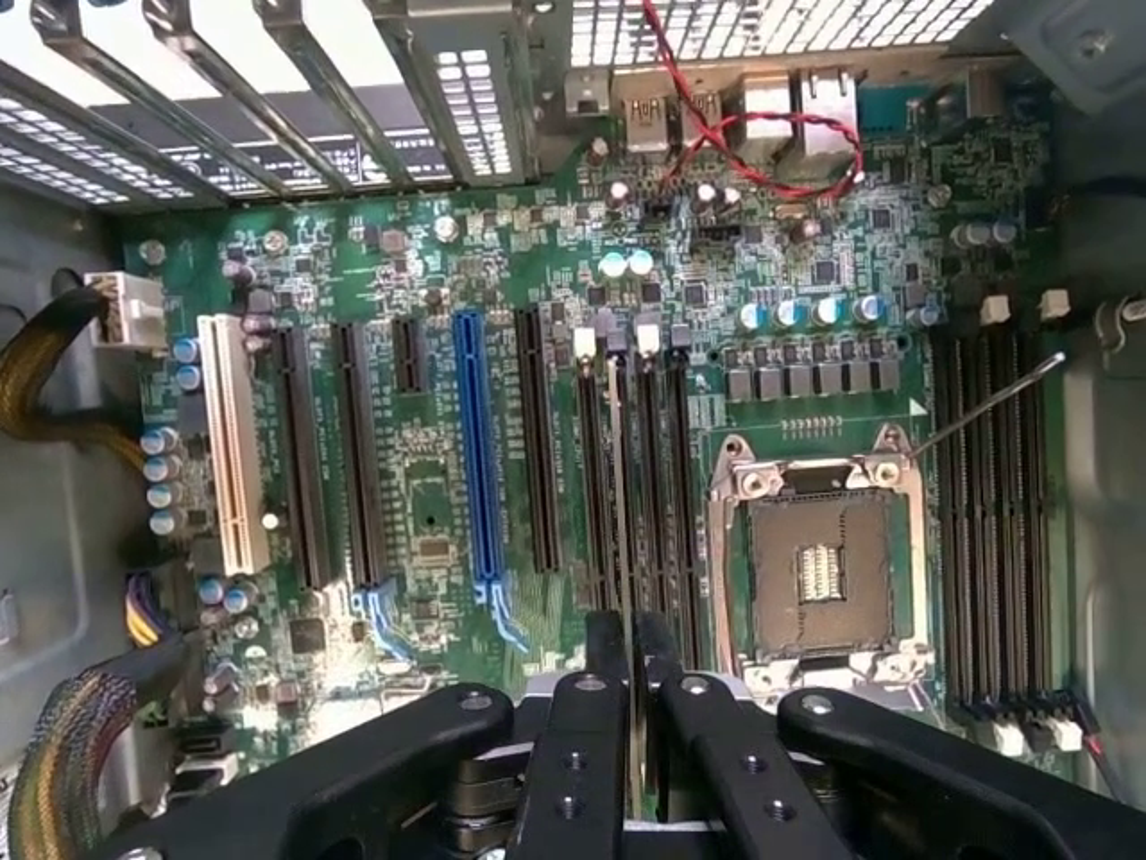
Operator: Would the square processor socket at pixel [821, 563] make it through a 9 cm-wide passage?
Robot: yes
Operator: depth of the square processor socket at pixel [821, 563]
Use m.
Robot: 0.248
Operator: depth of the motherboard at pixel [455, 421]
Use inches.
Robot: 9.7
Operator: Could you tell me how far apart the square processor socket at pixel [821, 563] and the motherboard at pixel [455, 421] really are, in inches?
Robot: 5.4
